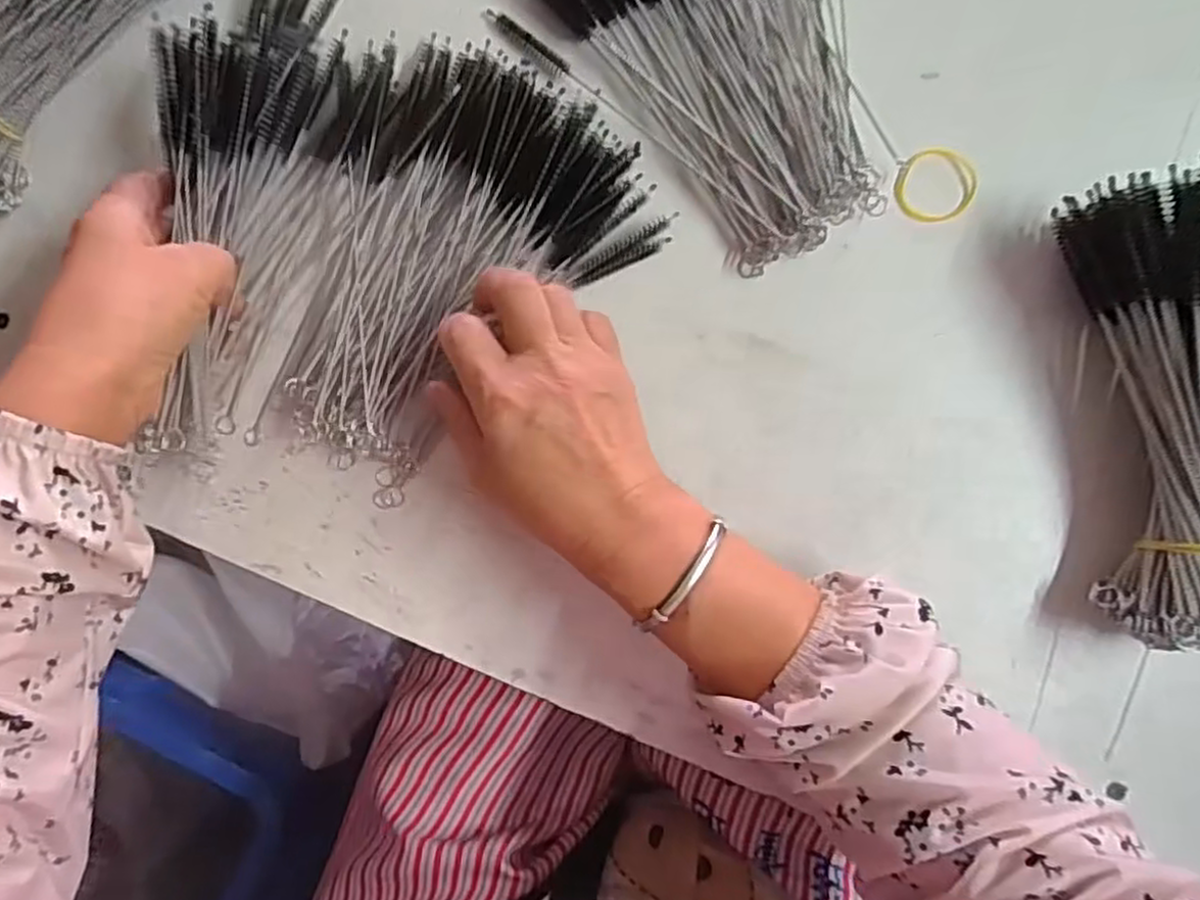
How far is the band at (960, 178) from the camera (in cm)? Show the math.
Edge pixels: (892, 186), (977, 185)
Physical size ≈ 4.2 cm
Size in the image = √((977 − 892)² + (186 − 185)²) = 85 px
Focal length ≈ 750 px
Distance from the camera = focal length × physical size ÷ size in the image = 750 × 4.2 ÷ 85 = 37.1 cm
